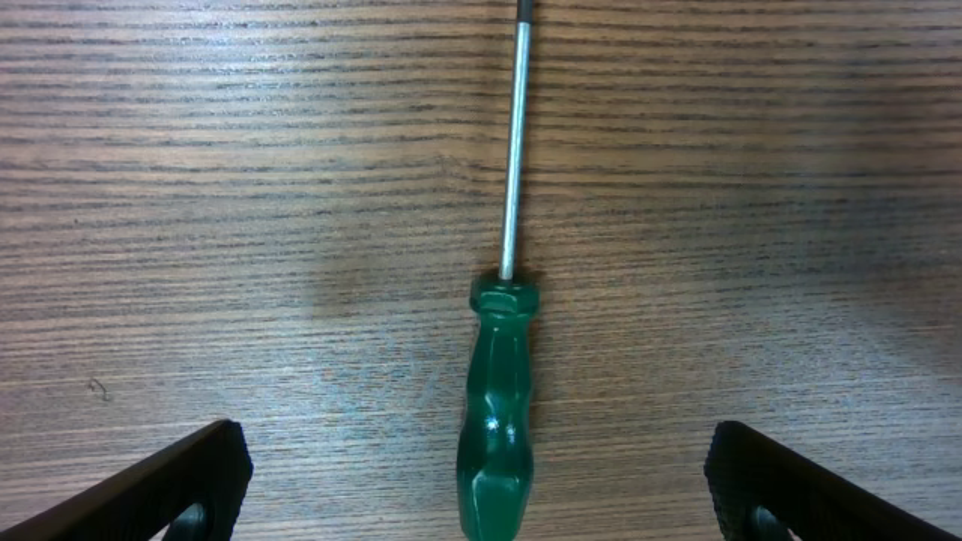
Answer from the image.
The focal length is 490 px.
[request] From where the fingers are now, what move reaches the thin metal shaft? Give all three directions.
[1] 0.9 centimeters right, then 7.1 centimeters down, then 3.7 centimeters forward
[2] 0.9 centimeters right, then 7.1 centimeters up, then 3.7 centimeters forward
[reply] 2
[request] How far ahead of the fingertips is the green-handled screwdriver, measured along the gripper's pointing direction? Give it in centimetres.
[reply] 1.3 centimeters
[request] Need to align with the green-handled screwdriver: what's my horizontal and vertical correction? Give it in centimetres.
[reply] 0.4 centimeters right, then 1.8 centimeters down
